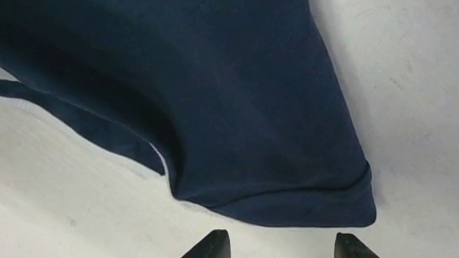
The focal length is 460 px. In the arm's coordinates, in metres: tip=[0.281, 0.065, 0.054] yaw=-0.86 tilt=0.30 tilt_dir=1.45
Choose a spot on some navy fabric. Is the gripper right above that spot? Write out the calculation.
Navy fabric: pixel (147, 29)
Going straight down, the gripper lands at: (302, 172)
Error right in the image: about -0.055 m
Error up in the image: about 0.053 m
Image right, in the arm's axes = (cos(yaw), sin(yaw)) = (cos(-0.86), sin(-0.86)) = (0.652, -0.758)
Image up, in the arm's axes = (-sin(yaw), cos(yaw)) = (0.758, 0.652)
Move = error right * image right + error up * image up = -0.055 * (0.652, -0.758) + 0.053 * (0.758, 0.652) = (0.004, 0.076) m
Goal = tip + move = (0.281, 0.065) + (0.004, 0.076) = (0.285, 0.141) m
Distance to move = sqrt(0.004^2 + 0.076^2) = 0.076 m
Lined up (within 0.02 m)? 0.076 >= 0.02, so no
